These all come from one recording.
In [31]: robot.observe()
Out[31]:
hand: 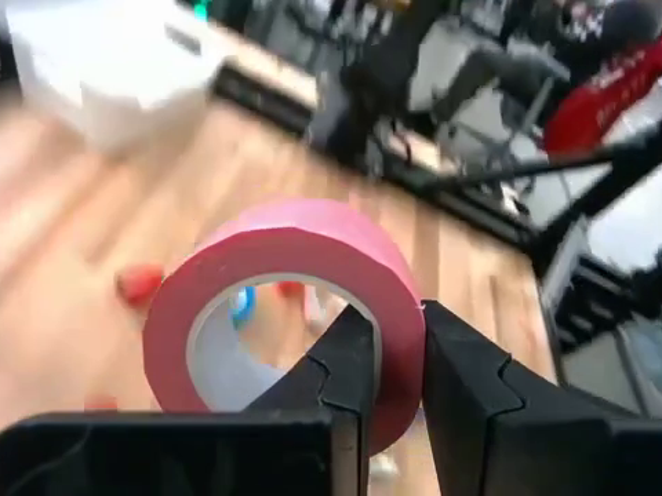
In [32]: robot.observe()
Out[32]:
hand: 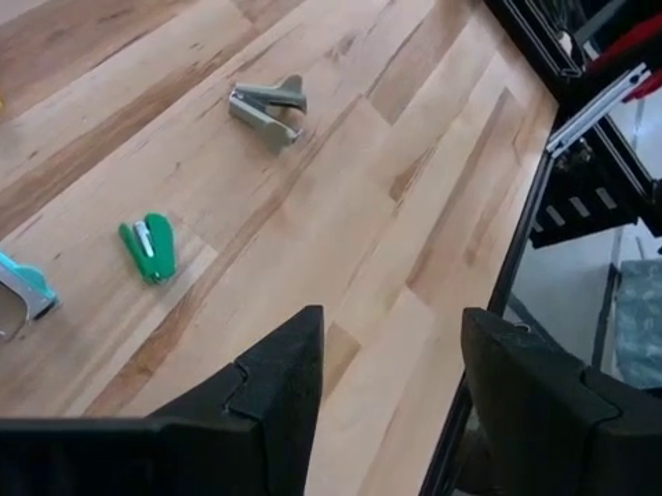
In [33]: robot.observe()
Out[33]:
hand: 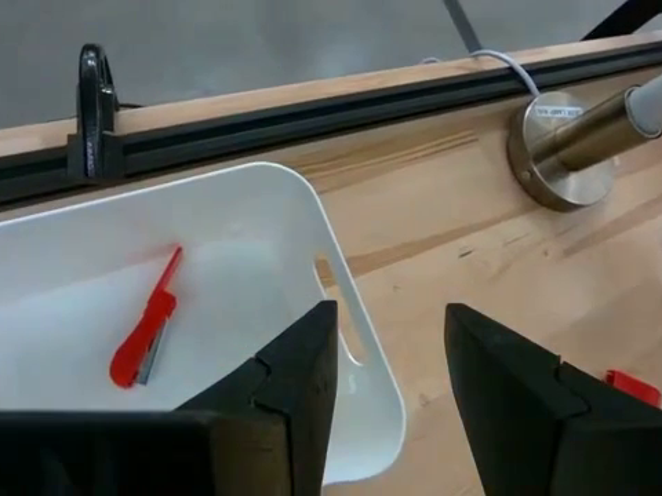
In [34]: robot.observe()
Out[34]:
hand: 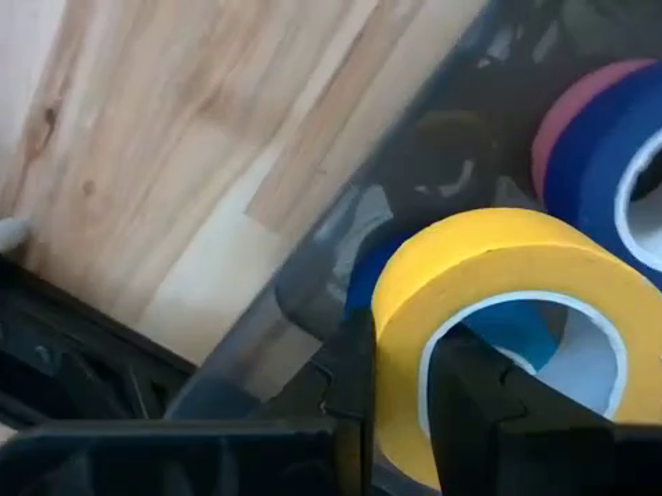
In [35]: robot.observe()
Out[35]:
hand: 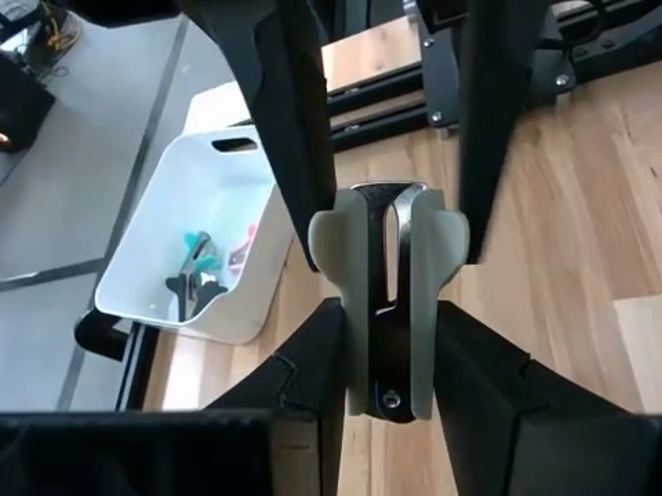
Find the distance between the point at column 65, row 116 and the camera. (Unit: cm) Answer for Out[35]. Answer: 298.1
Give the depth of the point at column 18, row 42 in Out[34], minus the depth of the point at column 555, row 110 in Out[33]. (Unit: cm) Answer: -18.9
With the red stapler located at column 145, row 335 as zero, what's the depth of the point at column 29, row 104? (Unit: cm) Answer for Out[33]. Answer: 88.8
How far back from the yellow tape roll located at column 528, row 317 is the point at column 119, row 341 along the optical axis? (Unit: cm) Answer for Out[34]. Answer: 11.2
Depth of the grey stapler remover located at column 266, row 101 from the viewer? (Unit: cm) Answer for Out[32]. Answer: 33.4
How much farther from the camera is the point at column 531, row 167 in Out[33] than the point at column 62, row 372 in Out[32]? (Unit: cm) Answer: 9.5
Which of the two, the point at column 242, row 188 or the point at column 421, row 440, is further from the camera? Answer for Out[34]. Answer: point at column 242, row 188
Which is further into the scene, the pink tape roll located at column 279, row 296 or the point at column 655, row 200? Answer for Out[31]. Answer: point at column 655, row 200
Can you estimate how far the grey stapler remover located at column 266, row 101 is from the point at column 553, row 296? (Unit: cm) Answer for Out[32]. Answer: 205.5
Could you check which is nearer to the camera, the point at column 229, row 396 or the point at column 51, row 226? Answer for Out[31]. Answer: point at column 229, row 396
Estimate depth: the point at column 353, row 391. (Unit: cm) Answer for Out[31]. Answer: 6.5
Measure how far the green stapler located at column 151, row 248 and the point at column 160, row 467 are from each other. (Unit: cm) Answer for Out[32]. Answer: 24.6
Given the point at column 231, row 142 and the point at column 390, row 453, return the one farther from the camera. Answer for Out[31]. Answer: point at column 231, row 142
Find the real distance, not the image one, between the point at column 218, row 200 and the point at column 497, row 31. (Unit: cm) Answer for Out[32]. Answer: 50.0
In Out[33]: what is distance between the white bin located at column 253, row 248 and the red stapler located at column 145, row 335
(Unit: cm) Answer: 7.6
